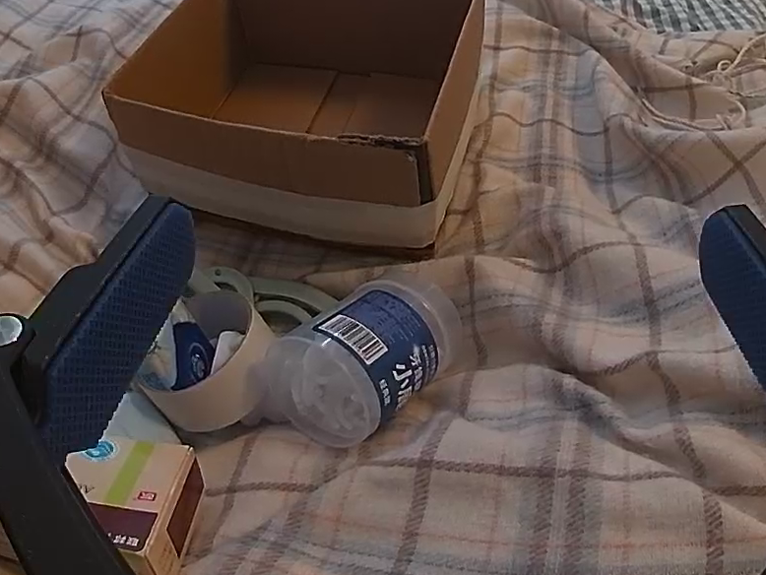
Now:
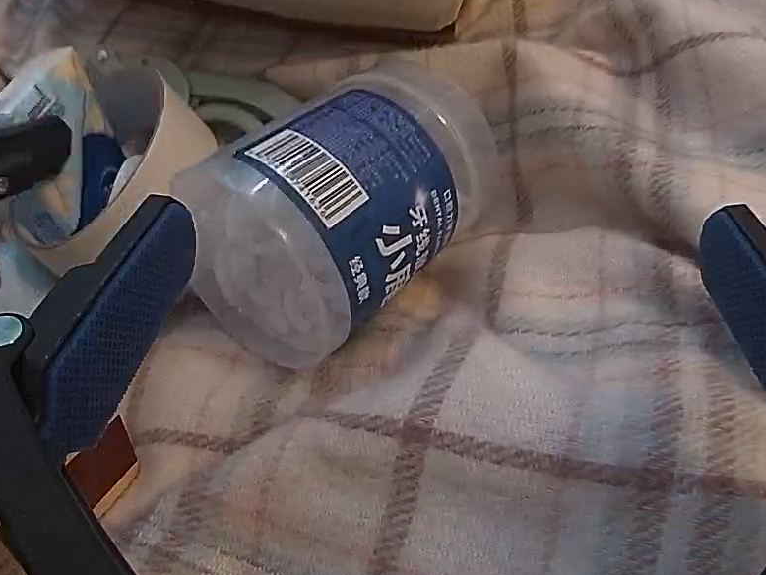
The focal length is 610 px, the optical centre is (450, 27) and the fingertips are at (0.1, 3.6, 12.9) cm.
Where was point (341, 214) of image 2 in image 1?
[373, 358]
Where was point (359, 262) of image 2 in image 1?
[384, 383]
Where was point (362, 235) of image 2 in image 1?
[385, 369]
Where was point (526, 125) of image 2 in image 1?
[480, 306]
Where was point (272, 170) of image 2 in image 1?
[332, 335]
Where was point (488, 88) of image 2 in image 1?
[456, 285]
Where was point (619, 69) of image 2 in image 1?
[542, 268]
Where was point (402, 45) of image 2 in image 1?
[399, 259]
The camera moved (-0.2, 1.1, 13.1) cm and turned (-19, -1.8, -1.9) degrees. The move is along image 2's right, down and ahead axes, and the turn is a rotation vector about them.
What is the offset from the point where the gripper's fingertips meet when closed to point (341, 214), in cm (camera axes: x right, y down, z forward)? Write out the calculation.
Same point in image 1: (373, 358)
Lens distortion: too large to triangulate
Depth by eye ≈ 13.9 cm
Right of the camera ≈ -2.6 cm
Down from the camera ≈ 4.5 cm
From the fingertips = (right, down, depth) - fingertips = (-2.6, 4.5, 13.9) - (0.1, 3.6, 12.9) = (-2.7, 0.9, 1.0) cm
Would the fingertips close on that exact spot? maybe
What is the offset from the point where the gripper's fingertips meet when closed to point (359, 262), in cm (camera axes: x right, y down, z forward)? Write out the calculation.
Same point in image 1: (384, 383)
Lens distortion: too large to triangulate
Depth by eye ≈ 13.8 cm
Right of the camera ≈ -2.2 cm
Down from the camera ≈ 5.7 cm
From the fingertips = (right, down, depth) - fingertips = (-2.2, 5.7, 13.8) - (0.1, 3.6, 12.9) = (-2.3, 2.1, 0.9) cm
Would the fingertips close on that exact spot? no
